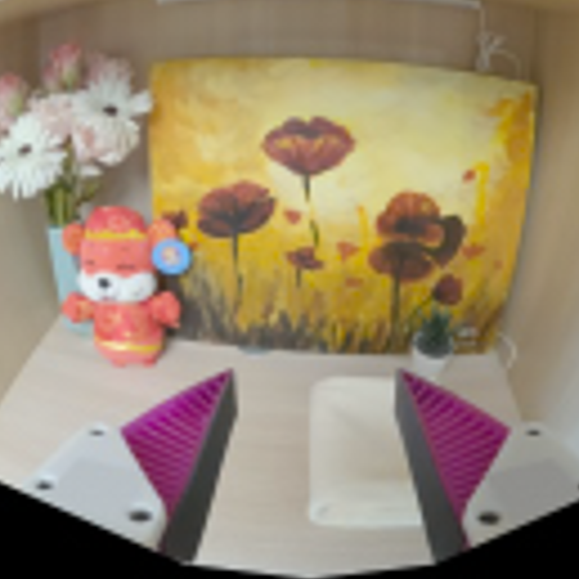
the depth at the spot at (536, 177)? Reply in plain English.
Depth: 41.6 cm.
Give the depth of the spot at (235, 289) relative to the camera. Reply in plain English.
It's about 52.7 cm away.
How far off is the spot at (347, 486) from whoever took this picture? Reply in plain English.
Depth: 34.4 cm.
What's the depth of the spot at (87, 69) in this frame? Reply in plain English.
About 38.5 cm.
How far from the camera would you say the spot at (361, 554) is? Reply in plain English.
The spot at (361, 554) sits about 33.0 cm away.
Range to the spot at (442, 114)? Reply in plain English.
It's 39.5 cm away.
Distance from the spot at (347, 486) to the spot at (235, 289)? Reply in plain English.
Straight line: 29.4 cm.
